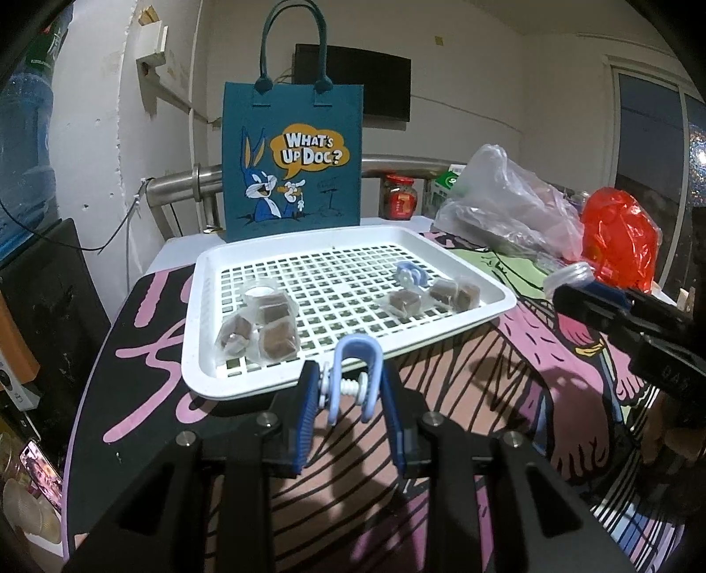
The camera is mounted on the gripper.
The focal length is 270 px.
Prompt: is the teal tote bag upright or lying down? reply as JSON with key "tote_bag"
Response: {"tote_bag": "upright"}

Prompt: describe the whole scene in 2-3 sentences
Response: A gripper holds a light blue clip in front of a white slotted tray with small clear-wrapped brown pieces on it. Behind the tray are a teal cartoon tote bag, a red jar and some plastic bags, with a dark screen on the wall. A second black gripper arm reaches in from the right.

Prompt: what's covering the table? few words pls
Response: A colorful cartoon-style printed cloth

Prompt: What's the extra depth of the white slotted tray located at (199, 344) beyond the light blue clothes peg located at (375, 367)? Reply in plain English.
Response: Depth-wise, the white slotted tray located at (199, 344) exceeds the light blue clothes peg located at (375, 367) by 6.3 centimetres.

